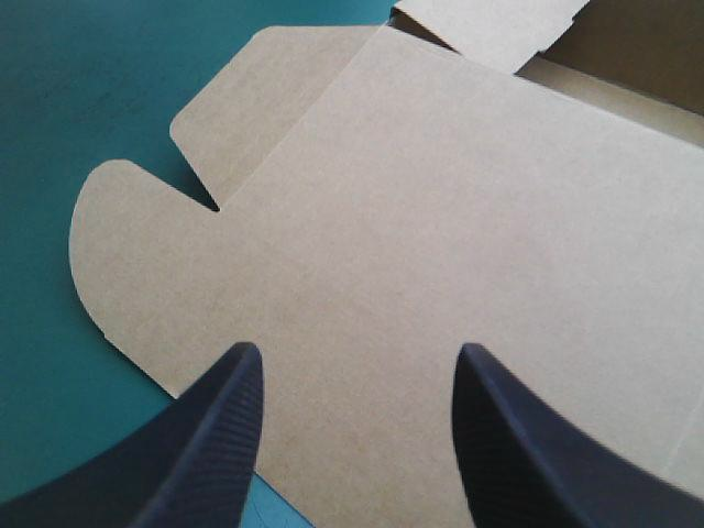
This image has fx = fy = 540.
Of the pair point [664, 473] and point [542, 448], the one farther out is point [664, 473].
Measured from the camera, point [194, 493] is 3 in away.
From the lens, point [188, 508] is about 3 in away.
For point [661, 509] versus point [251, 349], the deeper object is point [251, 349].
